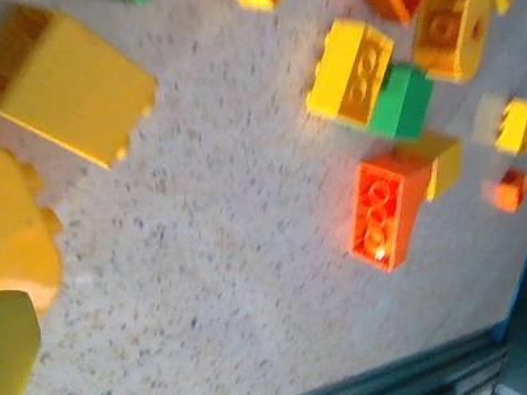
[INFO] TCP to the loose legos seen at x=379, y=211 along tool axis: 198 mm
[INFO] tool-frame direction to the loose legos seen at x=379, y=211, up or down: down
